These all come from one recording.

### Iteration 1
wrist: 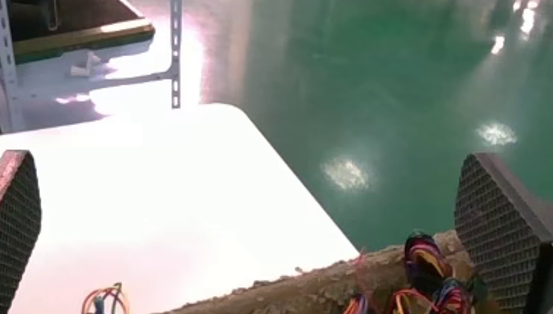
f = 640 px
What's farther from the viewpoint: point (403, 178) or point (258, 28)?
Point (258, 28) is deeper.
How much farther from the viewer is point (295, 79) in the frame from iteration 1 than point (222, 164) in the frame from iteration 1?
by 5.4 ft

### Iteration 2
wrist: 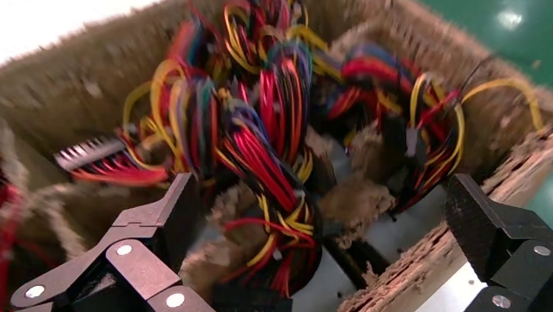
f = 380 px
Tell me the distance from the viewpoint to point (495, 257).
Its depth is about 0.4 ft.
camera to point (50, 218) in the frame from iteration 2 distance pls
0.7 ft or so.
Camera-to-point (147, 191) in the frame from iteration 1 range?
Around 2.8 ft.
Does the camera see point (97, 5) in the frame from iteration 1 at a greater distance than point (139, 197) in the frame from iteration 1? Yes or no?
Yes.
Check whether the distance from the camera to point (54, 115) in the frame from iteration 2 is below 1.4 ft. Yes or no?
Yes.
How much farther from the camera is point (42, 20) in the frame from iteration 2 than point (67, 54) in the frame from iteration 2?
About 1.3 ft.
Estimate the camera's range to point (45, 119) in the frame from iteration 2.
Estimated at 0.9 ft.
